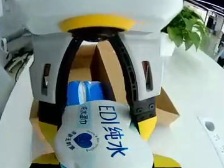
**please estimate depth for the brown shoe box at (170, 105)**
Its depth is about 30.1 cm.

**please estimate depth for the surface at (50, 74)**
Its depth is about 9.8 cm.

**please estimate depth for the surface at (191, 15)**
Its depth is about 45.3 cm.

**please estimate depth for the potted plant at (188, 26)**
Its depth is about 46.2 cm.

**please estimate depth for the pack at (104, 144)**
Its depth is about 8.8 cm.

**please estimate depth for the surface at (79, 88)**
Its depth is about 28.8 cm.

